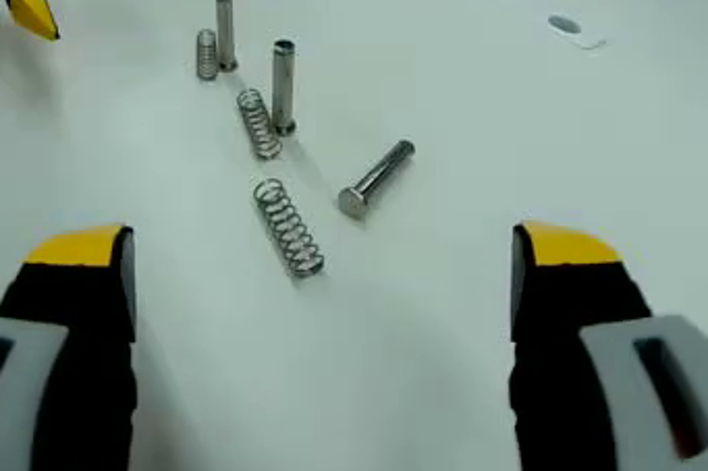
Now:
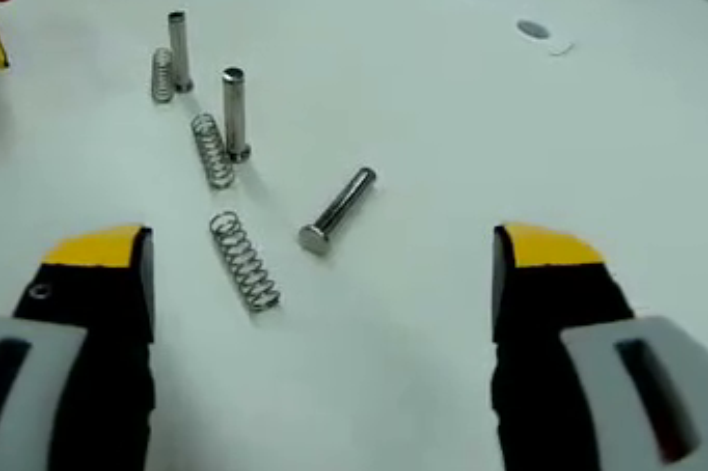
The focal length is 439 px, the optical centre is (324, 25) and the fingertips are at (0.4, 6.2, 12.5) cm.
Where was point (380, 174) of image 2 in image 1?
[417, 147]
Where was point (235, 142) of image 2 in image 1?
[281, 116]
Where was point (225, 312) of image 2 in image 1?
[267, 277]
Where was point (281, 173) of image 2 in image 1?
[324, 145]
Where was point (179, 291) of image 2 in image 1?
[221, 257]
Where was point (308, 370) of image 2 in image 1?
[347, 335]
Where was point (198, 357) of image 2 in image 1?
[233, 329]
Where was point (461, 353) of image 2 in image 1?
[482, 344]
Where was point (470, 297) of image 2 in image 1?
[491, 287]
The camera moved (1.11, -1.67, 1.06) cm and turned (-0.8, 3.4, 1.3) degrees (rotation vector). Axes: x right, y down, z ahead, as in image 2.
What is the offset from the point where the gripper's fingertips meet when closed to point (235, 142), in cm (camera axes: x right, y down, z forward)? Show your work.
Same point in image 1: (281, 116)
Lens distortion: too large to triangulate
Estimated depth ≈ 23.9 cm
Right of the camera ≈ -5.0 cm
Down from the camera ≈ 6.6 cm
Offset = (right, down, depth) - fingertips = (-5.0, 6.6, 23.9) - (0.4, 6.2, 12.5) = (-5.4, 0.4, 11.4) cm
If I closed now, would that point be between the fingertips? no
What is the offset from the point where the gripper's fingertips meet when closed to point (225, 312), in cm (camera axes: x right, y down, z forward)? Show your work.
Same point in image 1: (267, 277)
Lens distortion: too large to triangulate
Estimated depth ≈ 15.6 cm
Right of the camera ≈ -4.3 cm
Down from the camera ≈ 12.4 cm
Offset = (right, down, depth) - fingertips = (-4.3, 12.4, 15.6) - (0.4, 6.2, 12.5) = (-4.7, 6.2, 3.1) cm
If I closed now, would that point be between the fingertips? no
